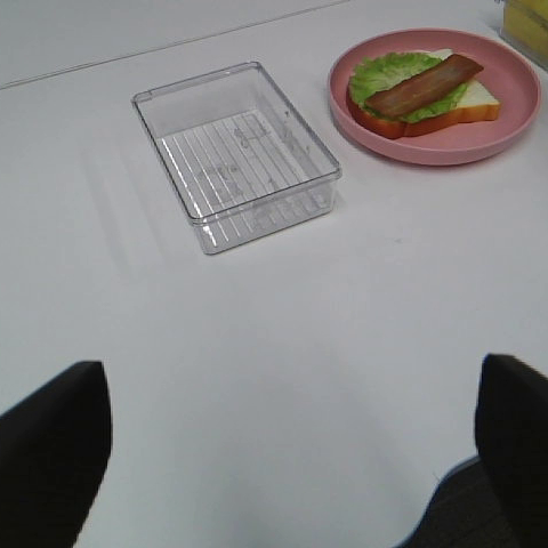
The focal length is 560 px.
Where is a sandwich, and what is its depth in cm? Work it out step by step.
Location: (411, 94)
Opposite edges: (348, 106), (475, 79)
Size in the image = √((475 - 348)² + (106 - 79)²) = 130 px
Actual size ≈ 13.1 cm
Distance from the camera = focal length × actual size / size in the image = 560 × 13.1 / 130 = 56.4 cm
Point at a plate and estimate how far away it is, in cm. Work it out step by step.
Location: (507, 74)
Opposite edges: (329, 97), (540, 97)
Size in the image = 540 - 329 = 211 px
Actual size ≈ 20.4 cm
Distance from the camera = focal length × actual size / size in the image = 560 × 20.4 / 211 = 54.1 cm
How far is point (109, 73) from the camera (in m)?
0.657
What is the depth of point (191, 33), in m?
0.710
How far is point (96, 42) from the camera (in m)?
0.702
